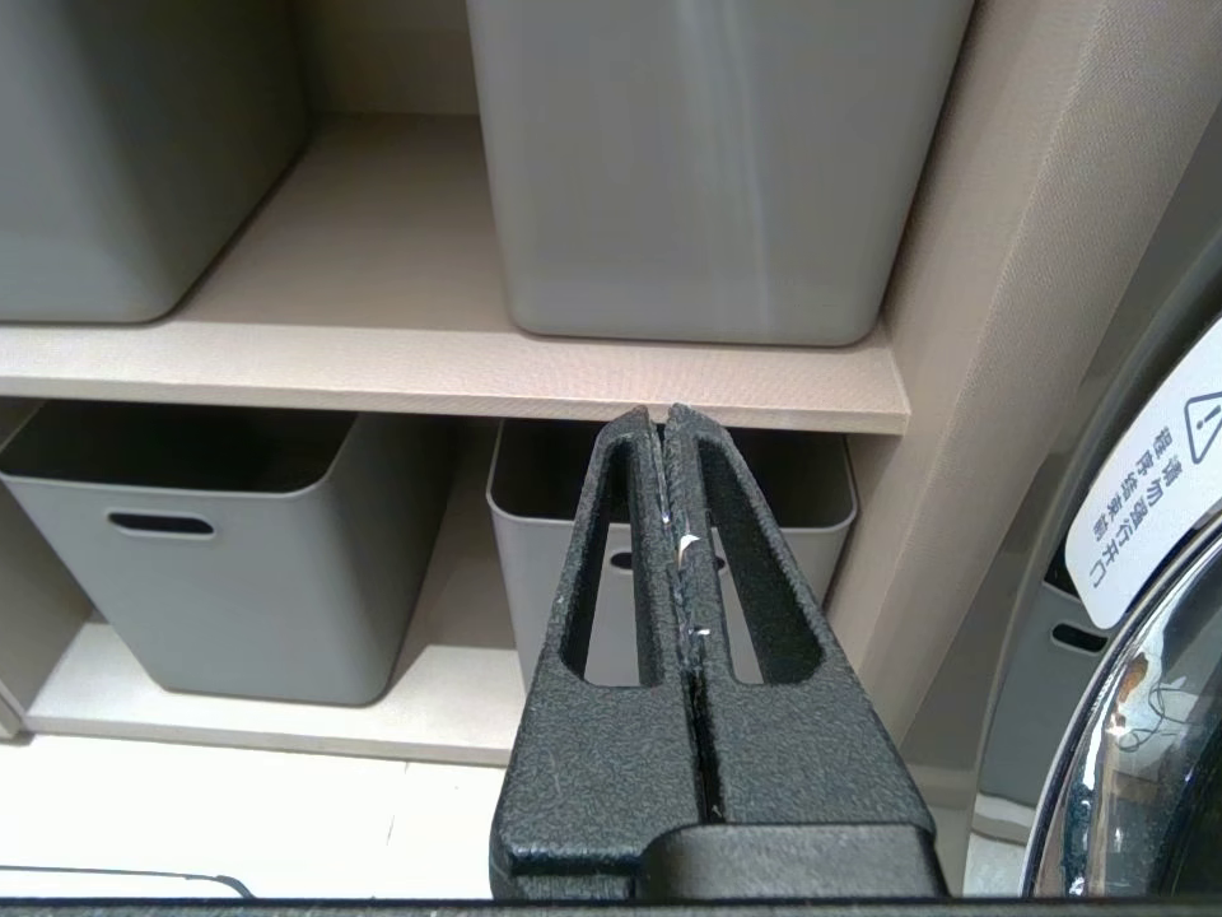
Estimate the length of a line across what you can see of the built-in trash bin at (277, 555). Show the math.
Physical size ≈ 33.6 cm
Opposite edges: (53, 545), (426, 562)
Size in the image = √((426 - 53)² + (562 - 545)²) = 373 px
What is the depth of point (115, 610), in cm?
69.7
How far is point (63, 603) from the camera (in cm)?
81.8
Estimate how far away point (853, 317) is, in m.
0.499
